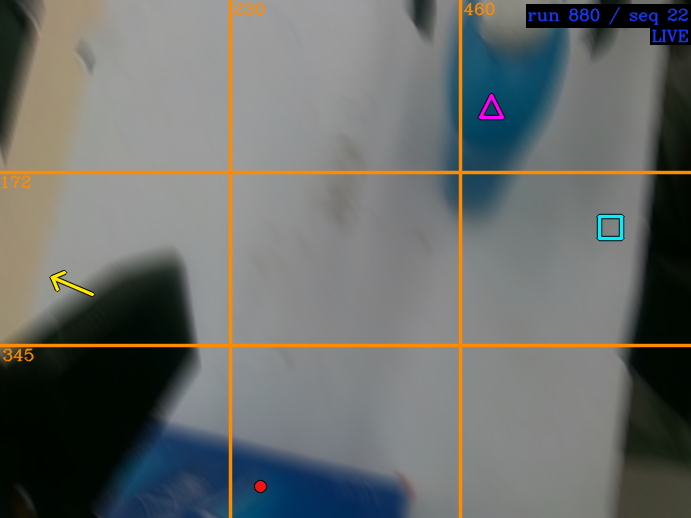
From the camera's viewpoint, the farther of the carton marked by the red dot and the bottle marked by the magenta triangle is the carton.
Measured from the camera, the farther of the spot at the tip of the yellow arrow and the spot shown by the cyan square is the spot at the tip of the yellow arrow.
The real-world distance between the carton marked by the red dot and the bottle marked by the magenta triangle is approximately 26.5 cm.
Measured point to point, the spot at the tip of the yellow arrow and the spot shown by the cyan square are 47.8 cm apart.
